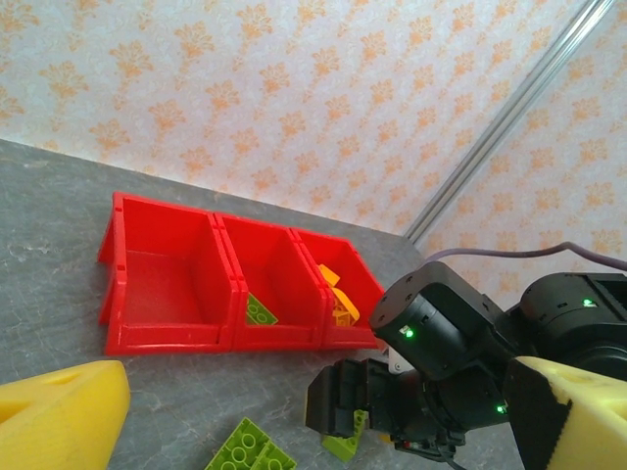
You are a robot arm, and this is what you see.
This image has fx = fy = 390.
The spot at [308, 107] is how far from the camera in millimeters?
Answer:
713
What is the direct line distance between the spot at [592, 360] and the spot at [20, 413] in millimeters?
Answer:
270
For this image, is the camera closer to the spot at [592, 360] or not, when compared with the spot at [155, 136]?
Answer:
Yes
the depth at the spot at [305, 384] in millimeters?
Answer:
457
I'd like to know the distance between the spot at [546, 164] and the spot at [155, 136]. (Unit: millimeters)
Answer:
793
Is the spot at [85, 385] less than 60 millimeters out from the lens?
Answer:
No
